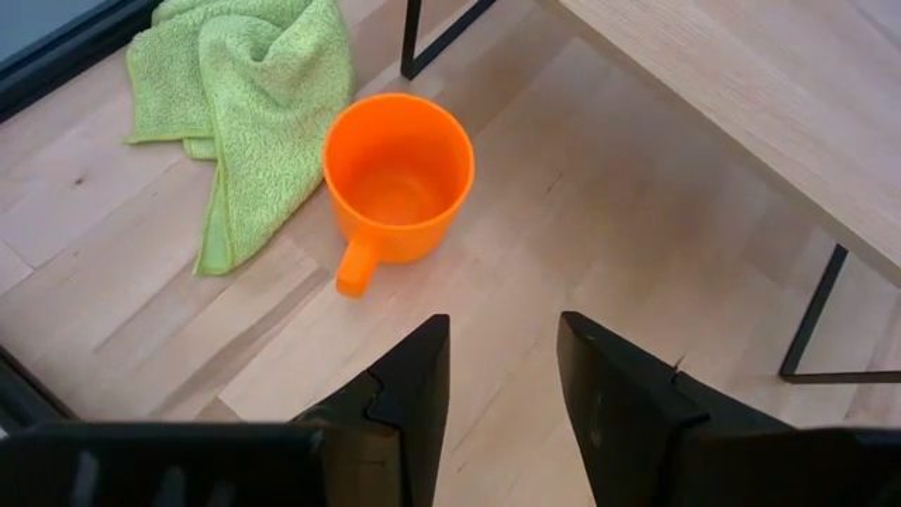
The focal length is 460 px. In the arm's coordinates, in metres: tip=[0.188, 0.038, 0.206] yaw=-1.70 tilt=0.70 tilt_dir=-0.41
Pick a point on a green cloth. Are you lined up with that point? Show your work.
Green cloth: at (241, 97)
Going straight down, the gripper lands at: (399, 385)
Error right in the picture ~ -0.120 m
Error up in the picture ~ 0.190 m
Picture right, in the arm's axes = (cos(yaw), sin(yaw)) = (cos(-1.70), sin(-1.70)) = (-0.129, -0.992)
Picture up, in the arm's axes = (-sin(yaw), cos(yaw)) = (0.992, -0.129)
Move = error right * picture right + error up * picture up = -0.120 * (-0.129, -0.992) + 0.190 * (0.992, -0.129) = (0.204, 0.095) m
Target = tip + move = (0.188, 0.038) + (0.204, 0.095) = (0.392, 0.133) m
Length of the move = sqrt(0.204**2 + 0.095**2) = 0.225 m
Lined up (within 0.02 m)? 0.225 >= 0.02, so no
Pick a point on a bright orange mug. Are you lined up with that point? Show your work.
Bright orange mug: at (397, 183)
Going straight down, the gripper lands at: (399, 385)
Error right in the picture ~ -0.008 m
Error up in the picture ~ 0.145 m
Picture right, in the arm's axes = (cos(yaw), sin(yaw)) = (cos(-1.70), sin(-1.70)) = (-0.129, -0.992)
Picture up, in the arm's axes = (-sin(yaw), cos(yaw)) = (0.992, -0.129)
Move = error right * picture right + error up * picture up = -0.008 * (-0.129, -0.992) + 0.145 * (0.992, -0.129) = (0.145, -0.011) m
Target = tip + move = (0.188, 0.038) + (0.145, -0.011) = (0.333, 0.027) m
Length of the move = sqrt(0.145**2 + (-0.011)**2) = 0.145 m
Lined up (within 0.02 m)? 0.145 >= 0.02, so no
